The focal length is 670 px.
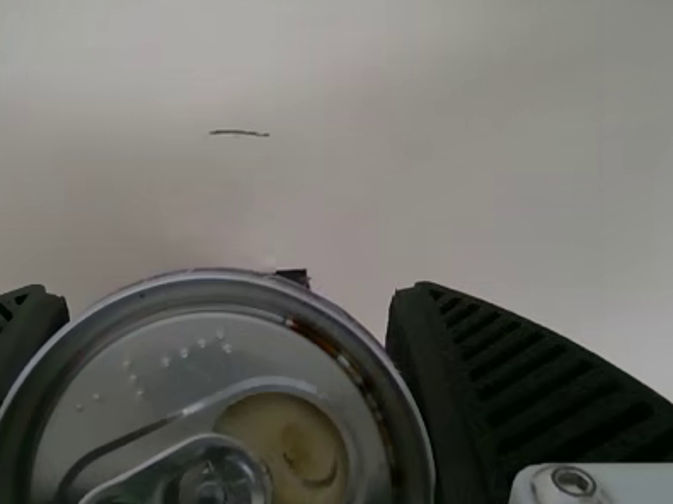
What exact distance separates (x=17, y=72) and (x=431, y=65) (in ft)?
0.53

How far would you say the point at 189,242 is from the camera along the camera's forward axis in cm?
24.4

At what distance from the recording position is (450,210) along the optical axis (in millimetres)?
262

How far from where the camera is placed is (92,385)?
0.295 feet

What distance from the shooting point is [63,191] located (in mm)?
240

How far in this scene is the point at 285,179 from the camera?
0.25 m

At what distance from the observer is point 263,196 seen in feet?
0.82

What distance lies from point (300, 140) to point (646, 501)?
204 mm

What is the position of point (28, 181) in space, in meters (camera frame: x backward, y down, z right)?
(-0.238, -0.026, -0.115)

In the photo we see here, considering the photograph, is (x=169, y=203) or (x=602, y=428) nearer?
(x=602, y=428)

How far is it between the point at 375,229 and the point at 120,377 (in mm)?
173

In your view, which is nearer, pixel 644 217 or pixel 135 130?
pixel 135 130

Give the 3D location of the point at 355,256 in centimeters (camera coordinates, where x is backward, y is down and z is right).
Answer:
(-25.3, 0.2, 0.6)

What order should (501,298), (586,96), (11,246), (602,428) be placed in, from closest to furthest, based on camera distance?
1. (602,428)
2. (11,246)
3. (501,298)
4. (586,96)

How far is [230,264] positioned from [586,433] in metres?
0.17

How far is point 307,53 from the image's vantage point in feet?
0.87

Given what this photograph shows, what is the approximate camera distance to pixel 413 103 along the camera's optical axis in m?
0.27

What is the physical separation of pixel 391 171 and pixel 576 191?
7.5 cm

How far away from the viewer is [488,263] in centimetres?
26.0

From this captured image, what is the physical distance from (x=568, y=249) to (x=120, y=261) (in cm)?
17.1

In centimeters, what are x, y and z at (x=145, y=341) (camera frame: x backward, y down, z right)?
(-9.3, 1.3, -2.7)

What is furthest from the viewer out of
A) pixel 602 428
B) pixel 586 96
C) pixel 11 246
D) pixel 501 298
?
pixel 586 96

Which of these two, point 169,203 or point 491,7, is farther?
point 491,7
